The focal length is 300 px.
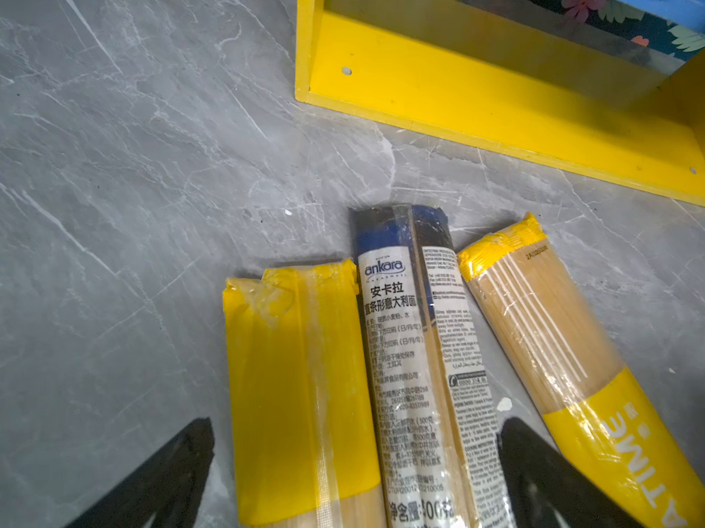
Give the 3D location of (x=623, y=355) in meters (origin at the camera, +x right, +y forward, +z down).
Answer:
(0.239, 0.253, 0.076)

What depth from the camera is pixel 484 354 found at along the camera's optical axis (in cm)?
22.7

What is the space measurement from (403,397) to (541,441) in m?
0.107

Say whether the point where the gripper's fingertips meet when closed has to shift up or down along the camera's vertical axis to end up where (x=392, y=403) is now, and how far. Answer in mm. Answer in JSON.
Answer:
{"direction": "down", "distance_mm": 28}

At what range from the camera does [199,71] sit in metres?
0.264

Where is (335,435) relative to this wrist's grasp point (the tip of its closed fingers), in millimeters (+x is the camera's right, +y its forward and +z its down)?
(-11, 71, 38)

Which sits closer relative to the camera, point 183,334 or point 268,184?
point 183,334

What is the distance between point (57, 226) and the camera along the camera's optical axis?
7.83 inches

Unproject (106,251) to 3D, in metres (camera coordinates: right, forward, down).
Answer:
(-0.163, 0.200, -0.008)

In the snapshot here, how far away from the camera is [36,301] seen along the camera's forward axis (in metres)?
0.182

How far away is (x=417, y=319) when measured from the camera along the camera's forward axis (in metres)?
0.190

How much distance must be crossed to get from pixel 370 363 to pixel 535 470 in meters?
0.126

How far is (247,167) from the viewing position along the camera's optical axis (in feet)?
0.792

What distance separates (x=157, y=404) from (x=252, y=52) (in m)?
0.288

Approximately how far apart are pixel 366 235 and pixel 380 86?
0.515 feet

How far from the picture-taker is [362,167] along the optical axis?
26.4cm

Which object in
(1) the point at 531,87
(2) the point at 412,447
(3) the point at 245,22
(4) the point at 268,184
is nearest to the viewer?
(2) the point at 412,447

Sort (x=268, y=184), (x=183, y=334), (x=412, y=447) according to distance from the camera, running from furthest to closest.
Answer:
(x=268, y=184) > (x=183, y=334) > (x=412, y=447)

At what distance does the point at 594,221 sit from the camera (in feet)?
0.984

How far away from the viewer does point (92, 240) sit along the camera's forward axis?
20.0 cm

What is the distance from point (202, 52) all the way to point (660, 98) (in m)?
0.556

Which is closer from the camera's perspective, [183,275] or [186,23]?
[183,275]

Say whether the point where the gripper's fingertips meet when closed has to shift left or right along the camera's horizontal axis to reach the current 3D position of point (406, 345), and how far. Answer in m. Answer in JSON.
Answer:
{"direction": "right", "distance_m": 0.032}

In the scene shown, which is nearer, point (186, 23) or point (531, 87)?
point (186, 23)

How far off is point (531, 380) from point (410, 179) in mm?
181

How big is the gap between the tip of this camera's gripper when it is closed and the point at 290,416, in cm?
8.2

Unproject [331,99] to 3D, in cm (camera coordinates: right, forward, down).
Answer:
(-1.9, 27.1, -14.0)
